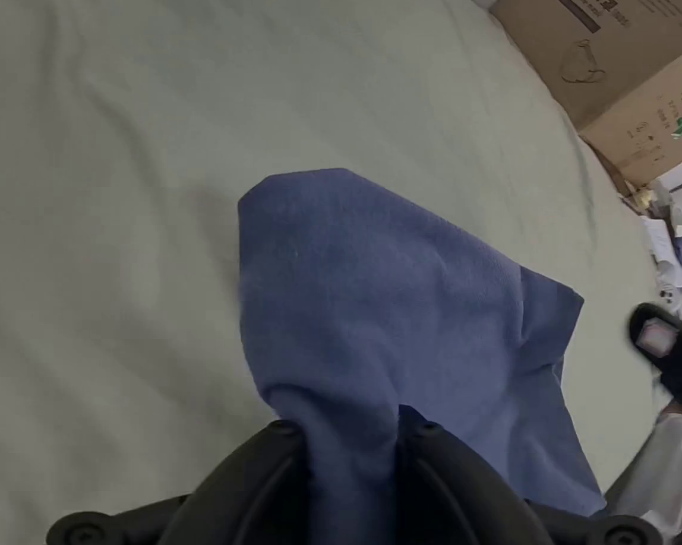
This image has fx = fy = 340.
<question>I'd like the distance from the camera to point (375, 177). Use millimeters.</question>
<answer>222 mm</answer>
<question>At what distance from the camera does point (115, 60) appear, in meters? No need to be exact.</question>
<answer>0.16 m</answer>
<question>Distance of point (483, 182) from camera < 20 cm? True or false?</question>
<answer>False</answer>
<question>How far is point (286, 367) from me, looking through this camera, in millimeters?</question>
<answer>100 mm</answer>
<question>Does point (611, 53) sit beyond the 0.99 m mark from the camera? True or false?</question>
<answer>False</answer>
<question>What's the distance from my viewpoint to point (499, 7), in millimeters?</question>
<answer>792 mm</answer>
